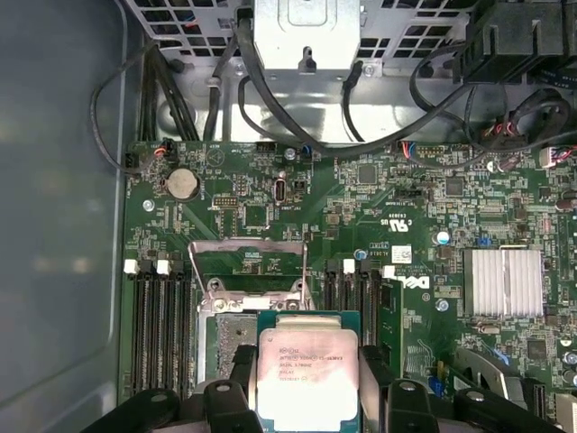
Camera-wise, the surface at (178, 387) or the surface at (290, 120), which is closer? The surface at (290, 120).
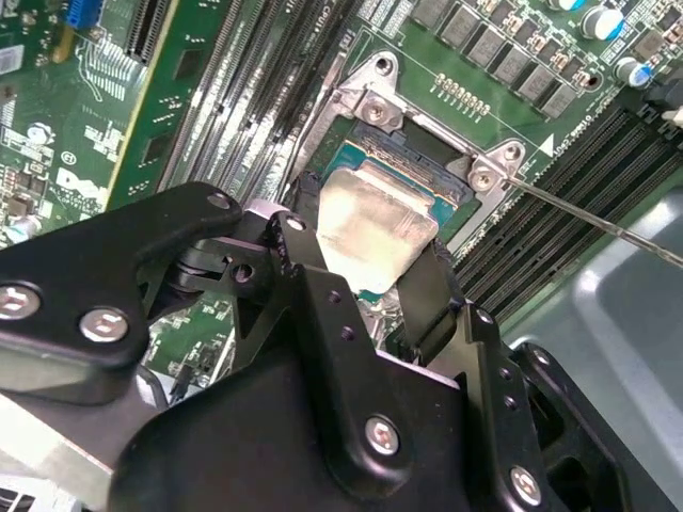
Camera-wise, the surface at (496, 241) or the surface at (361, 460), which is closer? The surface at (361, 460).
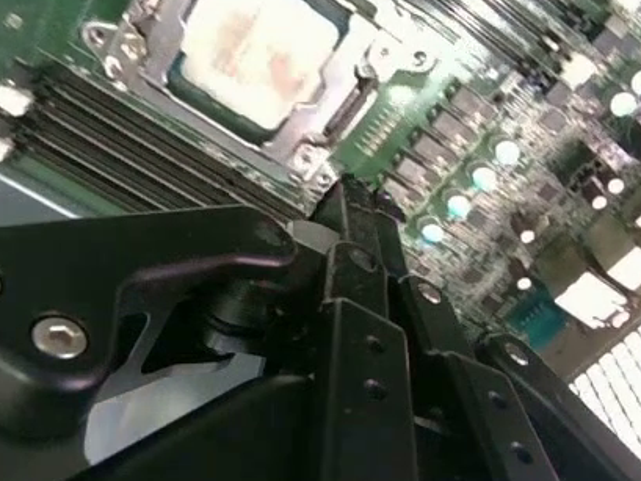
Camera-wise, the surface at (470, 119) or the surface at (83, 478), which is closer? The surface at (83, 478).
